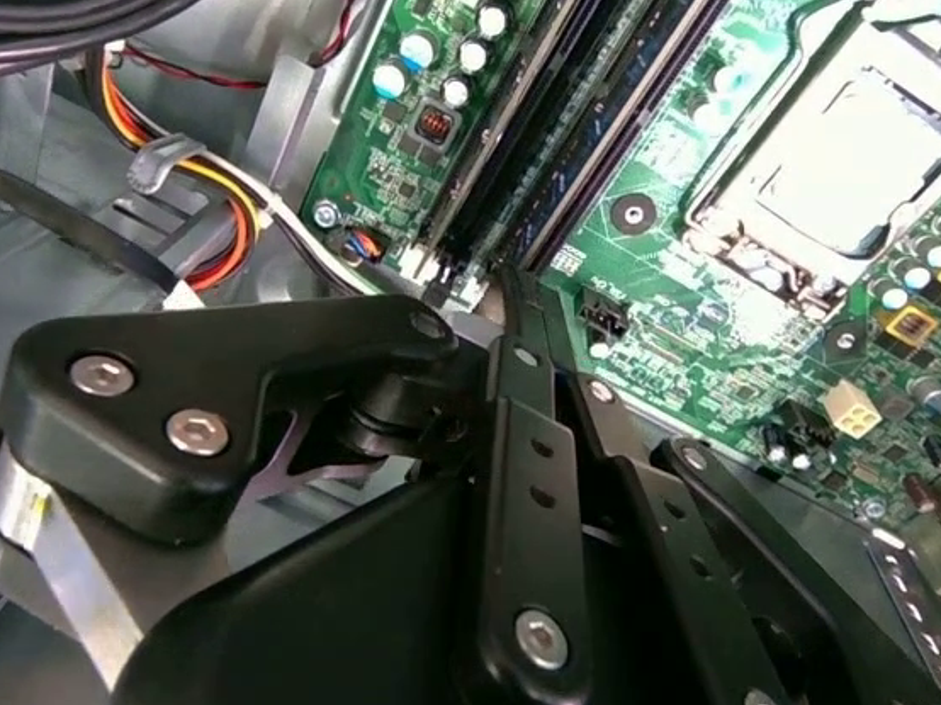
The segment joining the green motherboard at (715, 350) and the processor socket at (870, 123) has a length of 73 millimeters.
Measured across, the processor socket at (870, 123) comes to 53 millimeters.
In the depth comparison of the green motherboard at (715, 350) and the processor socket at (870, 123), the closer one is the processor socket.
